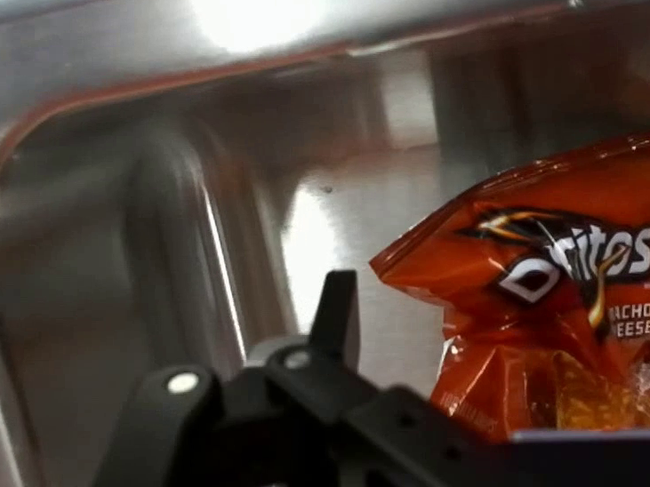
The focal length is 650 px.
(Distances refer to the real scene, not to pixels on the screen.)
Quick check: how far is point (95, 274) from point (390, 366)? No need to be exact. -> 12 centimetres
Estimate how far from the lens point (275, 12) is. No need to be exact. -> 16 centimetres
Which has the lower depth value, point (531, 248) or point (262, 225)? -> point (531, 248)
Let me check the distance from point (531, 248) to point (126, 8). No need to be exact. -> 14 centimetres
From the camera, how far is point (389, 134)? No need to be exact. -> 27 centimetres
If I'm looking through this camera, how far away is point (126, 8)? No need to be exact. -> 17 centimetres
